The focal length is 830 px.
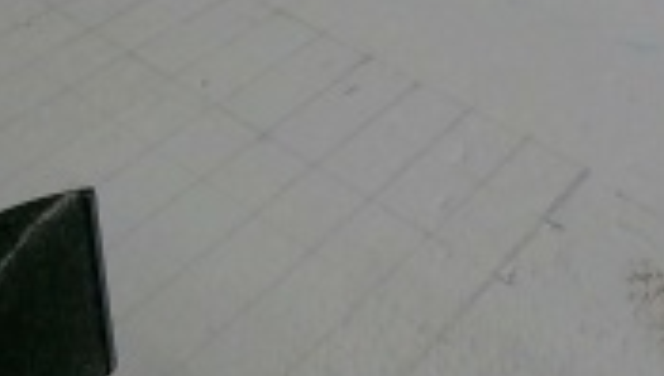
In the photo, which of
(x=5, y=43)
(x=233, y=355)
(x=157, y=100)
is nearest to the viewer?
(x=233, y=355)

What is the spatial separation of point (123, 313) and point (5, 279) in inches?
4.69

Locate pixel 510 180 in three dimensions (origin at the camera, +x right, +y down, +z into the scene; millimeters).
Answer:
(49, -2, 224)

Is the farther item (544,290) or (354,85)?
(354,85)

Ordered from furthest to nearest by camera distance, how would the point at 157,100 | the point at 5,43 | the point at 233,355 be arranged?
the point at 5,43, the point at 157,100, the point at 233,355

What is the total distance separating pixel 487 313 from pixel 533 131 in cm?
6.8

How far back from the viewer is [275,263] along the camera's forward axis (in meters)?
0.204

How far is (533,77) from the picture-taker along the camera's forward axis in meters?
0.255

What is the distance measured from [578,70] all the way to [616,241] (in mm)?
71

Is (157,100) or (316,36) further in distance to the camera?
(316,36)

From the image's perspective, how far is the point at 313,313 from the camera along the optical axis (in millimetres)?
193

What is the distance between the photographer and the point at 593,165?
0.747ft

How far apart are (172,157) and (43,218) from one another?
14.4cm

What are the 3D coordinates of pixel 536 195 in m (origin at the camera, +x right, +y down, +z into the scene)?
(0.055, 0.002, 0.220)

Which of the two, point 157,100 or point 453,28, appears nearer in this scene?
point 157,100

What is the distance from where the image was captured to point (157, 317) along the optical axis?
0.193 meters

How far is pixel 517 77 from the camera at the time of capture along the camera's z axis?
25.5 cm

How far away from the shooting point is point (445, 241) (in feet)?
0.684

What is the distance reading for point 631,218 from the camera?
21.4cm

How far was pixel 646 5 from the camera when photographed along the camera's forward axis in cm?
28.4

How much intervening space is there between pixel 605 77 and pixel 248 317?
139 mm

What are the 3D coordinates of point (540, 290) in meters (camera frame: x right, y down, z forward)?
(0.051, 0.025, 0.198)

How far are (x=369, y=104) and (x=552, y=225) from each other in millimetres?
67
